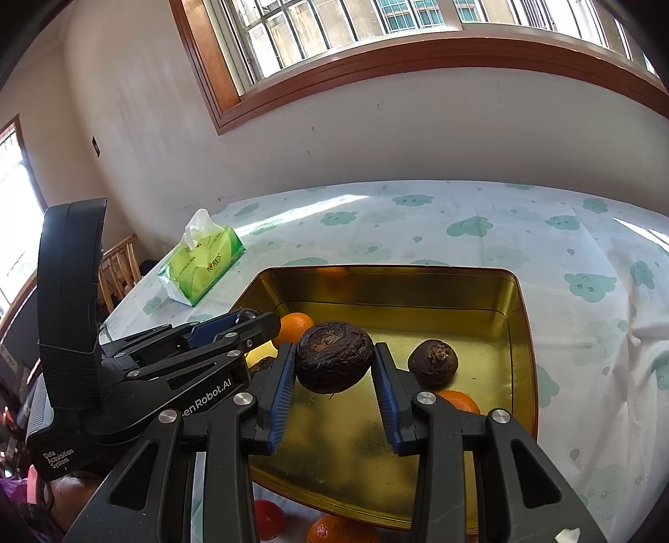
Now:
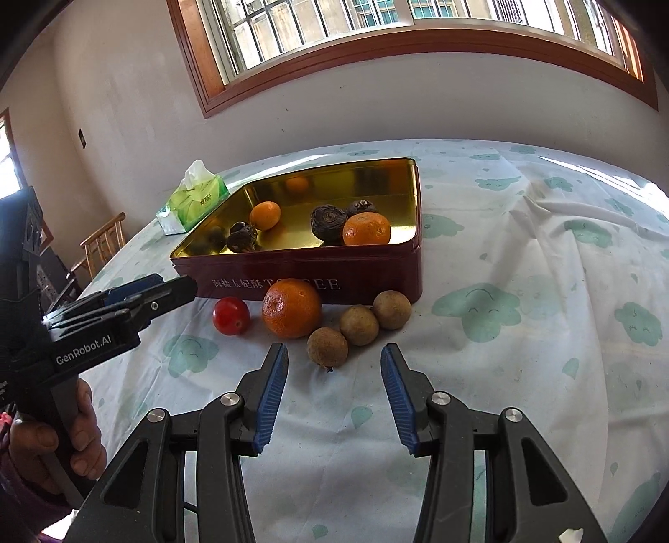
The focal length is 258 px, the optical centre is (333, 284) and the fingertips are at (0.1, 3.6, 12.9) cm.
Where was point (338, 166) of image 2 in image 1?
[398, 268]
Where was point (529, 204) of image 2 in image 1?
[628, 342]
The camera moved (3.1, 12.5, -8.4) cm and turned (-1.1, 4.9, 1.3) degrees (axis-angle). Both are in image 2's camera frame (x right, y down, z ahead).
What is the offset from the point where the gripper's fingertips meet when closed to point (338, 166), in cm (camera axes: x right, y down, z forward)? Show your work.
Same point in image 1: (398, 268)
Lens distortion: too large to triangulate
Estimated depth ≈ 28.8 cm
Right of the camera ≈ 0.6 cm
Down from the camera ≈ -14.2 cm
Offset = (right, down, depth) - fingertips = (0.6, -14.2, 28.8) - (0.1, 3.6, 12.9) = (0.5, -17.8, 15.9) cm
Would the fingertips close on that exact spot? no
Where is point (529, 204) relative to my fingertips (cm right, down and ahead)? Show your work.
Same point in image 1: (628, 342)
Lens distortion: too large to triangulate
Estimated depth ≈ 20.0 cm
Right of the camera ≈ 20.2 cm
Down from the camera ≈ -8.3 cm
Offset = (right, down, depth) - fingertips = (20.2, -8.3, 20.0) - (0.1, 3.6, 12.9) = (20.1, -11.9, 7.1) cm
Would the fingertips close on that exact spot? no
